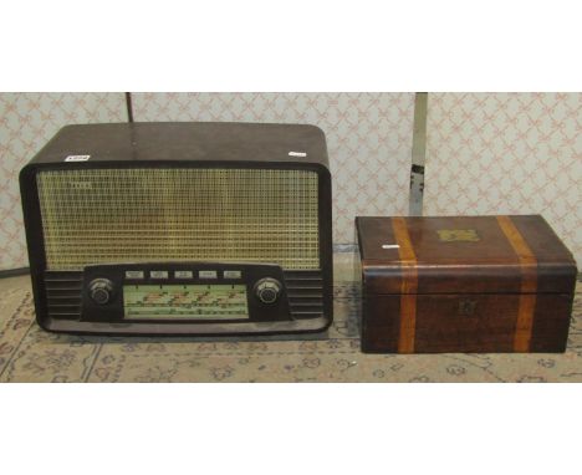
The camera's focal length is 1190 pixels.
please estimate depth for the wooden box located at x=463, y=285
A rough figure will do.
193 cm
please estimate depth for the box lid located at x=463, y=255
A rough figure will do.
195 cm
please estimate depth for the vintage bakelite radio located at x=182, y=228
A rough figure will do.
192 cm
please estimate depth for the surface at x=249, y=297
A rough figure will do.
196 cm
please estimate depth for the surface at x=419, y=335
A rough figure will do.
197 cm
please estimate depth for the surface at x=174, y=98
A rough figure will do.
218 cm
